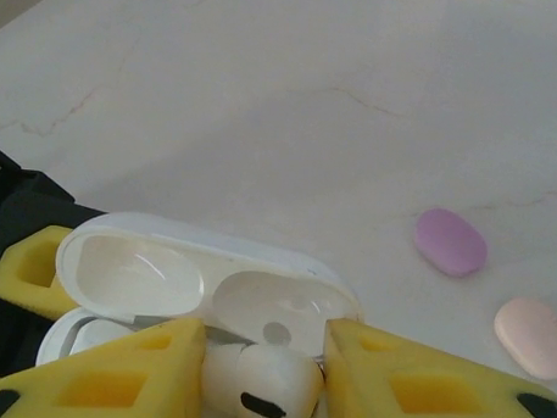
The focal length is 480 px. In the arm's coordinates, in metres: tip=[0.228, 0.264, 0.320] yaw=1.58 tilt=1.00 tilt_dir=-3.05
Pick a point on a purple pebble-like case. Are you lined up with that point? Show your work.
Purple pebble-like case: at (450, 241)
Going straight down, the gripper lands at: (264, 340)
Gap right in the image ≈ 0.120 m
Gap up in the image ≈ 0.128 m
Image right, in the arm's axes = (cos(yaw), sin(yaw)) = (cos(1.58), sin(1.58)) = (-0.009, 1.000)
Image up, in the arm's axes = (-sin(yaw), cos(yaw)) = (-1.000, -0.009)
Move = gap right × image right + gap up × image up = 0.120 × (-0.009, 1.000) + 0.128 × (-1.000, -0.009) = (-0.129, 0.119) m
New position = tip + move = (0.228, 0.264) + (-0.129, 0.119) = (0.099, 0.383) m
Length of the move = √((-0.129)² + 0.119²) = 0.176 m
Lined up (within 0.02 m)? 0.176 ≥ 0.02, so no
